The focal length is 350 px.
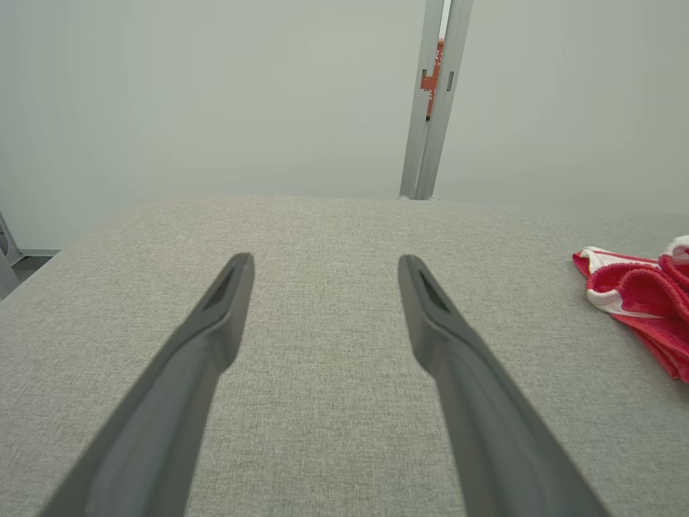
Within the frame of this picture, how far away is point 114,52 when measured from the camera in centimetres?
60.0

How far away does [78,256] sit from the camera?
339 mm

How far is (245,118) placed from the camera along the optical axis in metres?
0.688

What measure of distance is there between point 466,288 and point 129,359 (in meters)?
0.267

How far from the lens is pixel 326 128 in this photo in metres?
0.712

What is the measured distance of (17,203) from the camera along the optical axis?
74.8 cm

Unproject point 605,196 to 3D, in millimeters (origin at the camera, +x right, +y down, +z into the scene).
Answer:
(596, -143, 832)

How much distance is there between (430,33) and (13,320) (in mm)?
733

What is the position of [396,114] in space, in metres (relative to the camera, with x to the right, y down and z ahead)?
(0.104, -0.291, 0.707)

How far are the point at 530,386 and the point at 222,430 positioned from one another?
19.2 centimetres

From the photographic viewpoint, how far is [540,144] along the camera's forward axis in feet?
2.481

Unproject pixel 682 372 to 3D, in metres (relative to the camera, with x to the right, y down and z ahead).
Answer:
(0.213, 0.072, 0.230)

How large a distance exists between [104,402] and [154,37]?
665 millimetres

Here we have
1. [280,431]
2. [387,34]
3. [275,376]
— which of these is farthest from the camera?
[387,34]

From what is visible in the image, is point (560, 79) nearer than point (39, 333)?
No

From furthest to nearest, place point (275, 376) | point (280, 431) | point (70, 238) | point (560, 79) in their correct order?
point (70, 238) > point (560, 79) > point (275, 376) > point (280, 431)

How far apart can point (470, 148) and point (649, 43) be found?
1.193ft

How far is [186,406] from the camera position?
62 mm

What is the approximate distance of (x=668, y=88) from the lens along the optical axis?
0.704 m

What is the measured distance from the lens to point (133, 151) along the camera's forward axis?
70.5 centimetres

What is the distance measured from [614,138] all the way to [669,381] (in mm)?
707

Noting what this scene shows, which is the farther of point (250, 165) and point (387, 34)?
point (250, 165)

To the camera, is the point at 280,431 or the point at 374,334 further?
the point at 374,334
